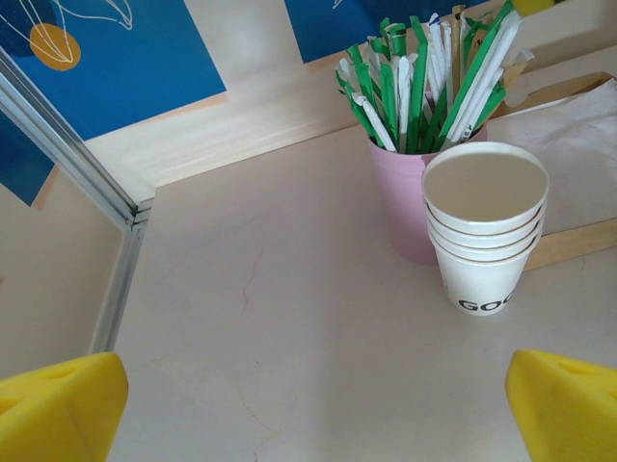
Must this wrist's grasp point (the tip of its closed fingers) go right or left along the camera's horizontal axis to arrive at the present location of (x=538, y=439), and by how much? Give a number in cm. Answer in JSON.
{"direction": "right", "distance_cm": 4.9}

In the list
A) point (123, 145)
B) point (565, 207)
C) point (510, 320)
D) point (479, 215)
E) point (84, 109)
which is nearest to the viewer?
point (479, 215)

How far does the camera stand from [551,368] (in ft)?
0.258

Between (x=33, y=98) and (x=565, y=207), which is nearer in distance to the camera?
(x=565, y=207)

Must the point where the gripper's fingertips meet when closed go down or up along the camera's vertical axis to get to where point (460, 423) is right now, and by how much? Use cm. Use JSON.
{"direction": "down", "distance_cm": 12.9}

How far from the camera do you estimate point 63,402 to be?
73 mm

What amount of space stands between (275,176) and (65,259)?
13.18 inches

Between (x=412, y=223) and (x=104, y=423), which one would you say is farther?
(x=412, y=223)

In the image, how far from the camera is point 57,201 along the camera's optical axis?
1.857 feet

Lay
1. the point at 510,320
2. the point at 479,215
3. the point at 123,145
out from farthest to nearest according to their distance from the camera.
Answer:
the point at 123,145 → the point at 510,320 → the point at 479,215

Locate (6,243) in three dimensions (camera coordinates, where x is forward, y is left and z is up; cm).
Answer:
(46.5, 37.5, -1.7)

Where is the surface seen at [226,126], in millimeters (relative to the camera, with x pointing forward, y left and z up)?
(621, 136, 171)

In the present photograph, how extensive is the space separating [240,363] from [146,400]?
0.376 ft

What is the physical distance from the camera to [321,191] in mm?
558

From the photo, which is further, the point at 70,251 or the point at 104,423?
the point at 70,251

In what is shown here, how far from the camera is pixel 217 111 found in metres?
0.600

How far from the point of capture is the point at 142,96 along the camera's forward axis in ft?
1.862

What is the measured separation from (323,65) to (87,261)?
475 millimetres

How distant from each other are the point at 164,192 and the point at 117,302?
0.681 ft

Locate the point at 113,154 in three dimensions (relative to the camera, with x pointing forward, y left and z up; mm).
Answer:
(631, 328, 128)

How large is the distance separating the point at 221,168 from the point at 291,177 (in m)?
0.149

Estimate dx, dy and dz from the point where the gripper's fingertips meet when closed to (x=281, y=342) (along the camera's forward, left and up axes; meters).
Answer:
(0.324, 0.032, -0.088)

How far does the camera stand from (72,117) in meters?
0.577

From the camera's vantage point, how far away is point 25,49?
0.502m

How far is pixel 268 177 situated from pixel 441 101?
1.053 feet

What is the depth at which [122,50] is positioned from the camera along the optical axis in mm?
518

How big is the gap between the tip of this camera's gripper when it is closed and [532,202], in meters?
0.225
